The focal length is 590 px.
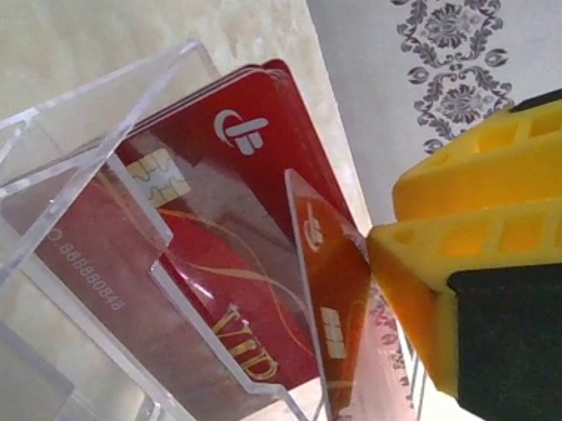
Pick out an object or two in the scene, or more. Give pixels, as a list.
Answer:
- clear acrylic box [30,266]

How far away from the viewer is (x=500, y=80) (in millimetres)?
430

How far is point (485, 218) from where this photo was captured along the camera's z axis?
0.397ft

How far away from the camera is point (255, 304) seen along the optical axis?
0.428 feet

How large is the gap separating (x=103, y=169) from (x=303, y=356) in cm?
6.9

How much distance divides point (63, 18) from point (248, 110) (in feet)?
0.318

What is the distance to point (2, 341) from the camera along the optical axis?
0.457ft

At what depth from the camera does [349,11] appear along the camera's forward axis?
433mm

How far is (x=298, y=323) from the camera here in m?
0.137

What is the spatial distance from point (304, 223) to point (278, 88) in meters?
0.025

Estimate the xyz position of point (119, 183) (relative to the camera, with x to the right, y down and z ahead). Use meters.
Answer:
(-0.029, -0.005, 0.106)

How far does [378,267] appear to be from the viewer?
13.7cm

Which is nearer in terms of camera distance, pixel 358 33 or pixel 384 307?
pixel 384 307

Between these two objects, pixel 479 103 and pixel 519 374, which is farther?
pixel 479 103

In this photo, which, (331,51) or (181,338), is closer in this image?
(181,338)

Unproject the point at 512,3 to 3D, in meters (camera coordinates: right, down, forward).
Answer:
(0.156, -0.139, 0.401)

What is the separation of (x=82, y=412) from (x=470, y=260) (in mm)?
113

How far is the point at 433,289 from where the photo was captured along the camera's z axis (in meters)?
0.111
